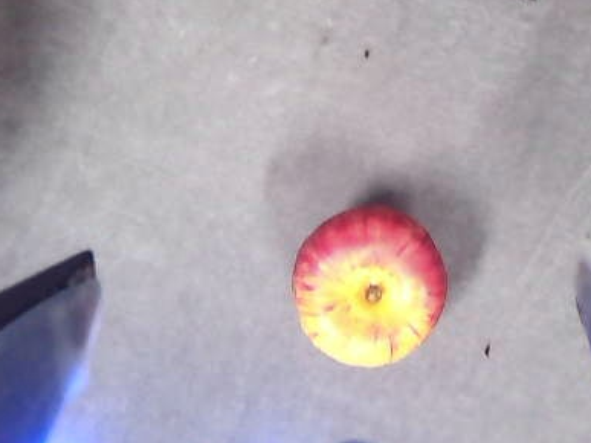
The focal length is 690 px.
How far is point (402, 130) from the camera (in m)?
0.363
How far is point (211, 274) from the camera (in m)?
0.365
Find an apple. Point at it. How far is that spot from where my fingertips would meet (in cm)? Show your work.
Where the fingertips would meet: pixel (344, 271), depth ≈ 13.4 cm
Apple: pixel (368, 274), depth ≈ 29.7 cm
Ahead = object depth − fingertip depth = 29.7 − 13.4 = 16.3 cm
Right of the fingertips ≈ 1.0 cm
Down from the fingertips ≈ 3.3 cm
Total distance = √(ahead² + right² + down²) = √(16.3² + 1.0² + 3.3²) = 16.7 cm
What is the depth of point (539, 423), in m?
0.337
